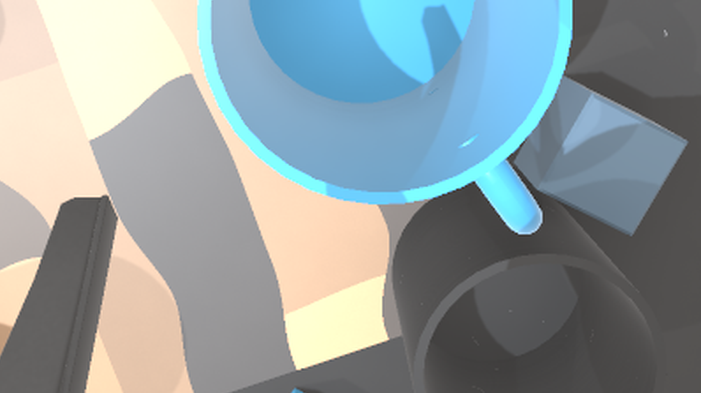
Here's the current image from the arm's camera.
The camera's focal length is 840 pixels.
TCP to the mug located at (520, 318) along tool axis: 8 cm.
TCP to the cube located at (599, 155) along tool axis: 10 cm.
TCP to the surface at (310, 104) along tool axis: 12 cm.
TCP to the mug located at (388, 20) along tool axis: 15 cm.
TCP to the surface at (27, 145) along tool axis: 13 cm.
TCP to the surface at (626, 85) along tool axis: 14 cm.
